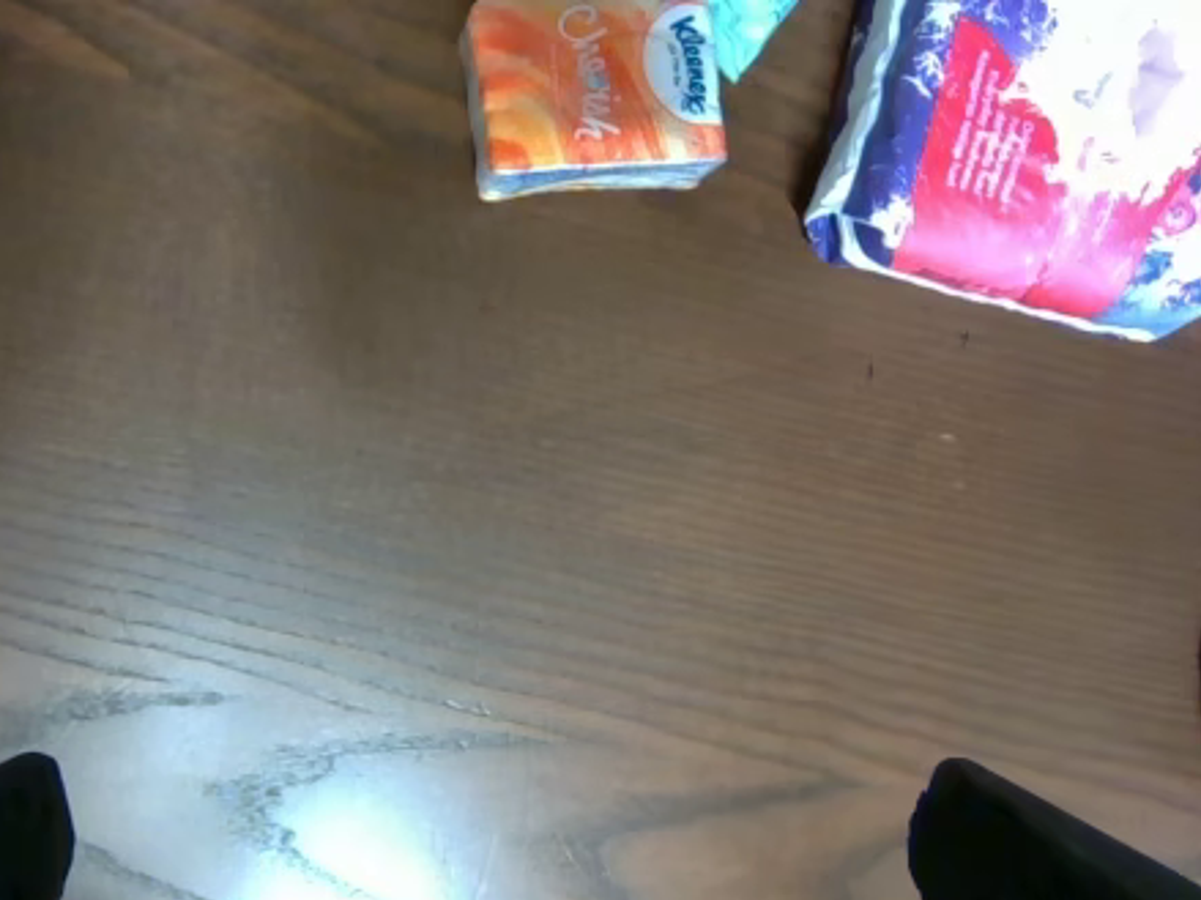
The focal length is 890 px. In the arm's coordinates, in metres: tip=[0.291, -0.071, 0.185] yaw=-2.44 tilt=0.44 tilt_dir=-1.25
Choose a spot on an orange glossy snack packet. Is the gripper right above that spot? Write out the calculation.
Orange glossy snack packet: pixel (592, 72)
Going straight down, the gripper lands at: (378, 565)
Offset right in the picture ~ 0.059 m
Offset up in the picture ~ 0.147 m
Picture right, in the arm's axes = (cos(yaw), sin(yaw)) = (cos(-2.44), sin(-2.44)) = (-0.764, -0.645)
Picture up, in the arm's axes = (-sin(yaw), cos(yaw)) = (0.645, -0.764)
Move = offset right * picture right + offset up * picture up = 0.059 * (-0.764, -0.645) + 0.147 * (0.645, -0.764) = (0.050, -0.150) m
Goal = tip + move = (0.291, -0.071) + (0.050, -0.150) = (0.341, -0.221) m
Distance to move = sqrt(0.050**2 + (-0.150)**2) = 0.158 m
Lined up (within 0.02 m)? 0.158 >= 0.02, so no
